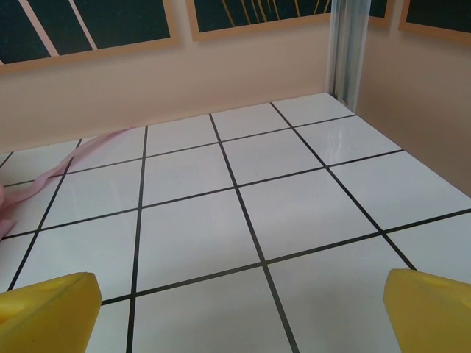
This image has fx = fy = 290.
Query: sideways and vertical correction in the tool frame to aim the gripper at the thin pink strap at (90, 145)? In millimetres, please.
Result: Move the gripper 213 millimetres left and 70 millimetres down.
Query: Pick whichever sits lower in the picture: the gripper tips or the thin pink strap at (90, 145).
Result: The gripper tips are lower in the picture.
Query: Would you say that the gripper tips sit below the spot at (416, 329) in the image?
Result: No.
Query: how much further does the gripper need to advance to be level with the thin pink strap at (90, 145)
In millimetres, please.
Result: 328 millimetres more.
